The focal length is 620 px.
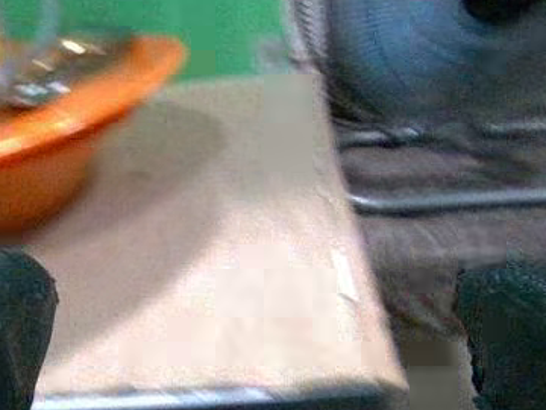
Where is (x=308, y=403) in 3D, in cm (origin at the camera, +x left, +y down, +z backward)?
(-1.1, 6.5, -20.1)

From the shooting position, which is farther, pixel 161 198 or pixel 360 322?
pixel 161 198

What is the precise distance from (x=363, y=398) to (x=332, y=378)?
0.038 ft

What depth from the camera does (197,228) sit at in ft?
0.963

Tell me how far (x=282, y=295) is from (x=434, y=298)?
541mm

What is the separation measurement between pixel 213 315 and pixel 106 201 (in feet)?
0.385

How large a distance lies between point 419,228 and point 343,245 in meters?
0.501

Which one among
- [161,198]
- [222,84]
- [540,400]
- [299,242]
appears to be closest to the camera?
[540,400]

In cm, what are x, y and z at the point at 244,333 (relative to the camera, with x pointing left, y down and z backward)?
(1.1, 4.8, -22.8)

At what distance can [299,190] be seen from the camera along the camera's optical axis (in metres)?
0.318

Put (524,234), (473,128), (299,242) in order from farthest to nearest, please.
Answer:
(473,128), (524,234), (299,242)

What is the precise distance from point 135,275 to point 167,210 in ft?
0.181

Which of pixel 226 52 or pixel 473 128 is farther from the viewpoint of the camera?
pixel 473 128

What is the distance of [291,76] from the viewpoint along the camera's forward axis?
456 mm

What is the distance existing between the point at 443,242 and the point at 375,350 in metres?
0.533

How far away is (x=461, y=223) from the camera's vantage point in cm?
74.6

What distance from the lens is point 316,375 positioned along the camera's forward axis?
8.11 inches

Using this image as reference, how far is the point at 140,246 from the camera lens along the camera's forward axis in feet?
0.932

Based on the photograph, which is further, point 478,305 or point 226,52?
point 226,52

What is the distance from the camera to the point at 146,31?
45.1cm

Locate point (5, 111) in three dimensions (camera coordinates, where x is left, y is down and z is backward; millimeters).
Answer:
(128, -45, -285)

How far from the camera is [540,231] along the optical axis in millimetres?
709

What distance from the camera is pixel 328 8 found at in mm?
738
